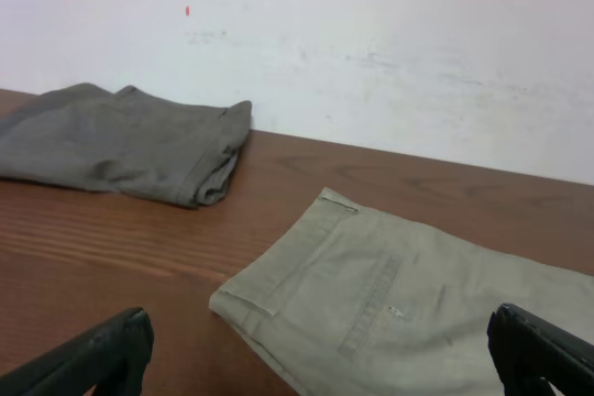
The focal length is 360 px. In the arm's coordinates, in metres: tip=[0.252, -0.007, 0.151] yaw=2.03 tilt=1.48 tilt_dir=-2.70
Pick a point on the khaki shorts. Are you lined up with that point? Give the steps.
Khaki shorts: pixel (361, 304)
Going straight down, the gripper lands: below the image
Offset right in the image ≈ 0.068 m
Offset up in the image ≈ 0.160 m
Image right, in the arm's axes = (cos(yaw), sin(yaw)) = (cos(2.03), sin(2.03)) = (-0.443, 0.896)
Image up, in the arm's axes = (-sin(yaw), cos(yaw)) = (-0.896, -0.443)
Move = offset right × image right + offset up × image up = 0.068 × (-0.443, 0.896) + 0.160 × (-0.896, -0.443) = (-0.173, -0.010) m
Target = tip + move = (0.252, -0.007) + (-0.173, -0.010) = (0.079, -0.017) m
Distance to move = √((-0.173)² + (-0.010)²) = 0.173 m
Lined up (within 0.02 m)? 0.173 ≥ 0.02, so no
